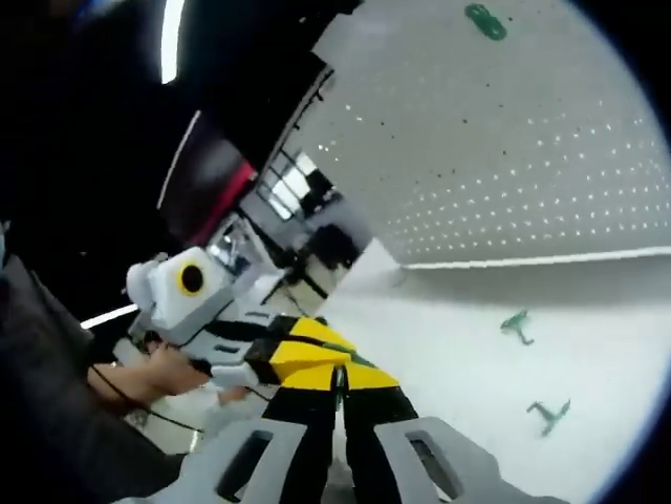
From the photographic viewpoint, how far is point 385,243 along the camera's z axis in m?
0.480

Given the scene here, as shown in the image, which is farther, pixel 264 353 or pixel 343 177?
pixel 343 177

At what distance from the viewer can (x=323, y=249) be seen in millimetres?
2825

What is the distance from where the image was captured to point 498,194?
0.739 ft

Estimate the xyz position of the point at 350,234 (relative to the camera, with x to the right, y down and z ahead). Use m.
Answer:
(0.138, -0.304, 2.690)

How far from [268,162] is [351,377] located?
5.955 m

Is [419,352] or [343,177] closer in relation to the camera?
[419,352]

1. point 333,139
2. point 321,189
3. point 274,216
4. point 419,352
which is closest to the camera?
point 419,352

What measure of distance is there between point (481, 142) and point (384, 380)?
0.858ft

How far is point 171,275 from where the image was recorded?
0.435 feet

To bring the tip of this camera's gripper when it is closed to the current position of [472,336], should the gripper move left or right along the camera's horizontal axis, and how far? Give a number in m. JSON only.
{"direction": "right", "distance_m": 0.174}

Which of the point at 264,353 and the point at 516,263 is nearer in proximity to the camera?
the point at 264,353

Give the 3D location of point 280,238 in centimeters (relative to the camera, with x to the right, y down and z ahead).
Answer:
(-138.3, -48.8, 508.4)

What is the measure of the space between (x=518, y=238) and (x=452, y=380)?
21.8cm

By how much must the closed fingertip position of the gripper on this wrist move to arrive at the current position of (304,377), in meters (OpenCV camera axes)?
(-0.027, -0.003, -0.040)

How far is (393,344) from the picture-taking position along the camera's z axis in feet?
1.159

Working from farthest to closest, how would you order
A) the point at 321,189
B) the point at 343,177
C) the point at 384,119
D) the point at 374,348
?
1. the point at 321,189
2. the point at 343,177
3. the point at 374,348
4. the point at 384,119

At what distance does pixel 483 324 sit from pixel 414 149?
26.1 centimetres

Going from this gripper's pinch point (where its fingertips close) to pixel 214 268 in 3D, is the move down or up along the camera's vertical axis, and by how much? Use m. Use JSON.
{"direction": "up", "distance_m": 0.048}

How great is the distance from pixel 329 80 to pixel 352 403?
4.054 meters

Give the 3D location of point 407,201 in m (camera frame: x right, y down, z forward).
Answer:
(0.112, -0.097, 0.347)

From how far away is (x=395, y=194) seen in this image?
1.160ft

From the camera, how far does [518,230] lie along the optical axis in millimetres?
236

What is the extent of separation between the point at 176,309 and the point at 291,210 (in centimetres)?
543.7

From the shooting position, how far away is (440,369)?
25.4 cm

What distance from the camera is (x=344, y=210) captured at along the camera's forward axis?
247.4 cm

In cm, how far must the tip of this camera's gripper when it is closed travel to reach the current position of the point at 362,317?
36.0
